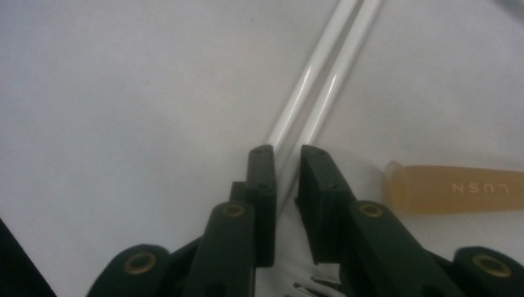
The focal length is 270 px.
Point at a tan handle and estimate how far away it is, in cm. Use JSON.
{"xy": [426, 188], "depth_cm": 9.3}
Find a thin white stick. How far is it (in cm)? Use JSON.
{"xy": [313, 126], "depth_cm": 11.5}
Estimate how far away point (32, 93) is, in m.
0.127
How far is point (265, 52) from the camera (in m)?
0.122
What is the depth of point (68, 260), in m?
0.114
